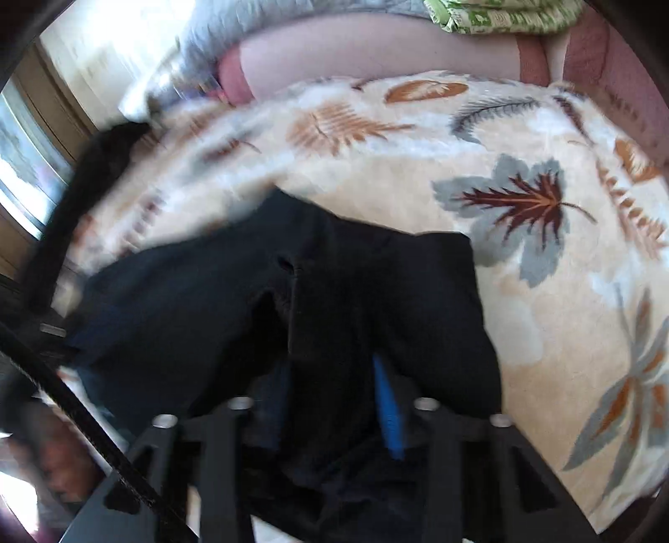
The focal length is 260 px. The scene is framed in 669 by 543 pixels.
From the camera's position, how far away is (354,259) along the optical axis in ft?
0.503

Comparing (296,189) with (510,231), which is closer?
(510,231)

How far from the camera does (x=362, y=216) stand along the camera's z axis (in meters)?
0.192

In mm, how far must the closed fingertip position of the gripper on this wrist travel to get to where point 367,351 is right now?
18

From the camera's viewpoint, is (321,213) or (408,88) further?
(408,88)

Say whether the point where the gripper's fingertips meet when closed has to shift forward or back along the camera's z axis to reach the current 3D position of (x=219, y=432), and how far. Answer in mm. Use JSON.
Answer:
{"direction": "back", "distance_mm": 67}

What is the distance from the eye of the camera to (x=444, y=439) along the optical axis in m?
0.060

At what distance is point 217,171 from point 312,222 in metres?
0.212

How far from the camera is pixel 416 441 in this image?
0.064 meters

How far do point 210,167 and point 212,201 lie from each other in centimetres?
9.7

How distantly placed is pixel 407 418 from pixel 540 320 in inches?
4.46

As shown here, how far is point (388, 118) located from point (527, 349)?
28.4 centimetres

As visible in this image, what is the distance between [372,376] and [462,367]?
0.046 meters

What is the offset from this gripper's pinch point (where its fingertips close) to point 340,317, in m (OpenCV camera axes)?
(0.004, -0.021, 0.005)

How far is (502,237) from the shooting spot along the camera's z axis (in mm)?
152

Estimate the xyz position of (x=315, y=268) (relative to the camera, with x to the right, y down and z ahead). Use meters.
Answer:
(-0.008, -0.011, 0.144)

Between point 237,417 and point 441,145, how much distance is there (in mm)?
274

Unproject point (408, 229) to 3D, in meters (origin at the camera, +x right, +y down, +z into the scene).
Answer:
(0.056, -0.042, 0.176)

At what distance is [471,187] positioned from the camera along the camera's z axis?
0.590 feet

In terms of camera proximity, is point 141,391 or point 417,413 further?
point 141,391

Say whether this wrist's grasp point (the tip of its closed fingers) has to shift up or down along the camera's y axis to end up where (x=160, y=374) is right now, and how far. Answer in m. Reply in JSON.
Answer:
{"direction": "down", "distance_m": 0.026}

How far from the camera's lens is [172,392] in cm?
14.0

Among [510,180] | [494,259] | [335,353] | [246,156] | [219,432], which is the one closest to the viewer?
[219,432]

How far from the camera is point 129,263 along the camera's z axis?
0.204m

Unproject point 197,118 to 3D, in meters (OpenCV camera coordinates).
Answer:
(-0.319, -0.407, 0.457)

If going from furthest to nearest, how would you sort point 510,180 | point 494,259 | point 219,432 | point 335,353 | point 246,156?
point 246,156
point 510,180
point 494,259
point 335,353
point 219,432

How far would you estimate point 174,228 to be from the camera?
0.843ft
